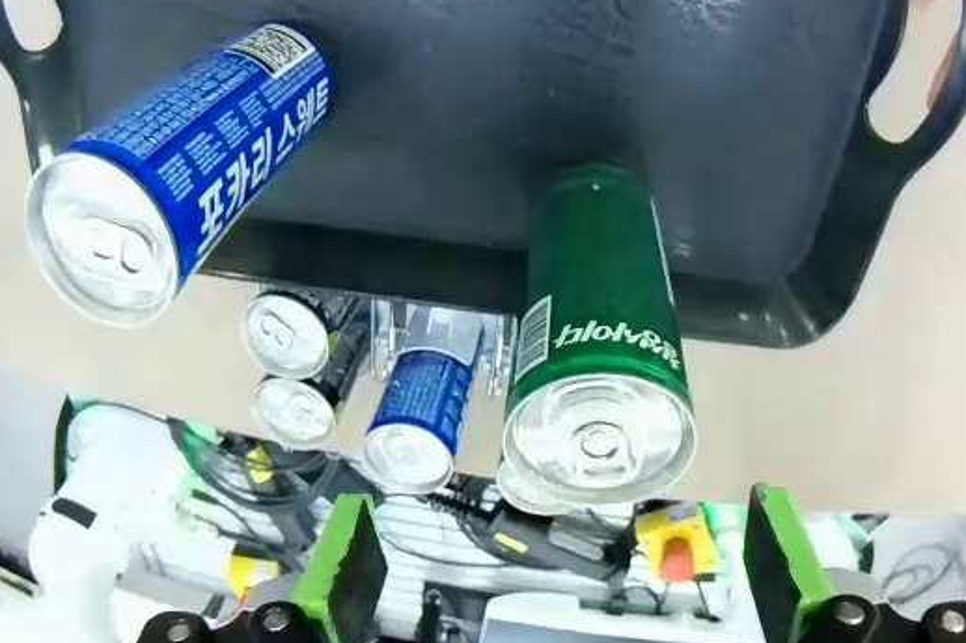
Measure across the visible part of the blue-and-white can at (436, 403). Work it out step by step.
Physical size ≈ 4.6 cm
Edges: (385, 392), (465, 410)
Size in the image = √((465 - 385)² + (410 - 392)²) = 82 px
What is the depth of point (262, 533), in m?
0.783
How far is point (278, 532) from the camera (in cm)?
78.2
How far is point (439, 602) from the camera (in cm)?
83.2
